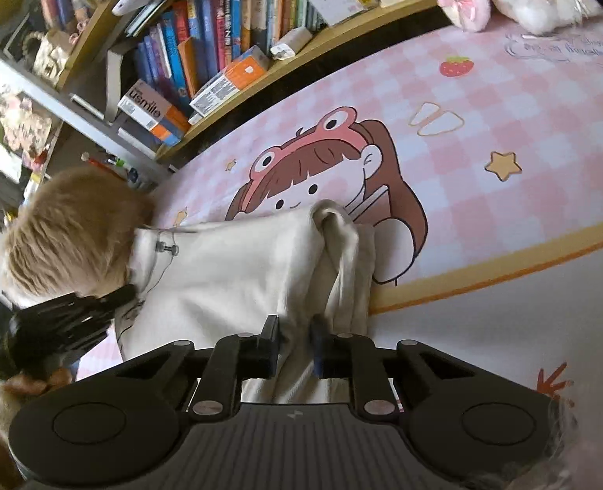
The surface at [96, 335] sits 0.246 m from the camera.
The surface at [518, 290] appears at a camera distance of 0.117 m.
In the real scene, the surface at [204, 447] and the surface at [415, 200] are separated by 0.180 m, point to point.
Of the surface at [415, 200] and the surface at [398, 300], the one in front from the camera's view is the surface at [398, 300].
The camera is separated from the surface at [405, 328] by 0.147 m.
